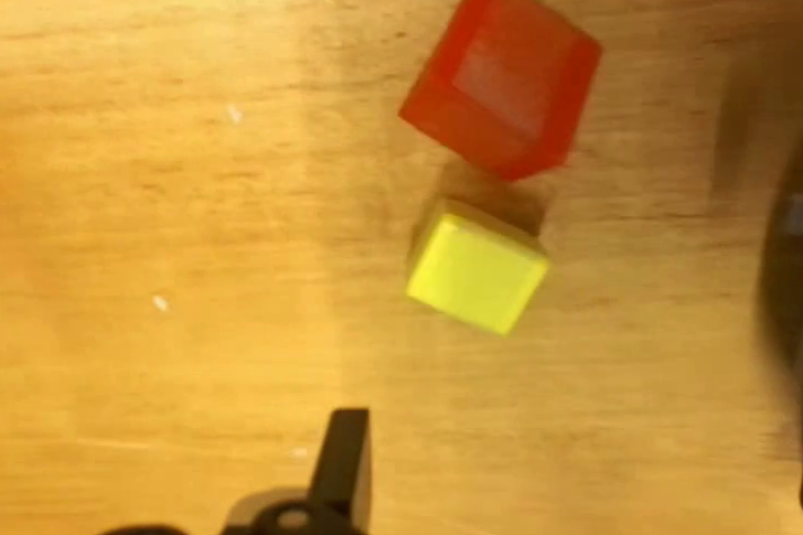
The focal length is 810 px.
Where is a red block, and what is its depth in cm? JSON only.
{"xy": [499, 92], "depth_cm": 19.8}
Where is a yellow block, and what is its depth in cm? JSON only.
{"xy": [479, 259], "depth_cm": 22.7}
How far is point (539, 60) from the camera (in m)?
0.208
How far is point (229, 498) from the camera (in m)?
0.325
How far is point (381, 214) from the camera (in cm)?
25.4
